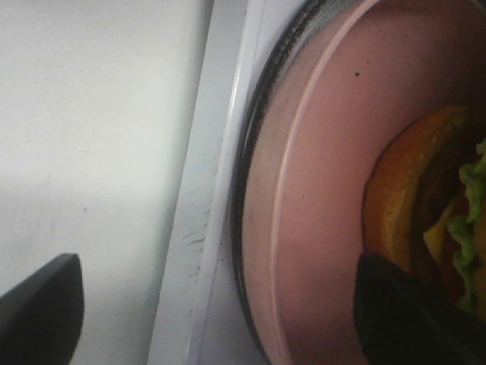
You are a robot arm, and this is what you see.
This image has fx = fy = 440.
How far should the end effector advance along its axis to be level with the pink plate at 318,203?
9.4 cm
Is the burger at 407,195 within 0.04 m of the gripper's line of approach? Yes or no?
no
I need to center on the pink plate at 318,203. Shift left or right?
right
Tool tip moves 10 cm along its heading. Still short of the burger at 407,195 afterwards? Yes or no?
no
